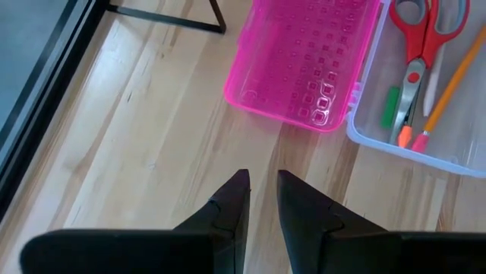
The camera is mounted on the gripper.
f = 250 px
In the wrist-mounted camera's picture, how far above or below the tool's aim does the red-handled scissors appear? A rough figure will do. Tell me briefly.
0.07 meters up relative to the gripper axis.
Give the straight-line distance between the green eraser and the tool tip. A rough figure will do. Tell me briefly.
Approximately 0.23 meters.
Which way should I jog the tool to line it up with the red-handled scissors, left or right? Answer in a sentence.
The answer is right.
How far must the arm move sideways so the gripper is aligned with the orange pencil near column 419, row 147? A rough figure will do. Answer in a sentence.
That's 0.17 meters right.
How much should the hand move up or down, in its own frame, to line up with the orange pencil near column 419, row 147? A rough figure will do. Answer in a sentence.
Move 0.04 meters down.
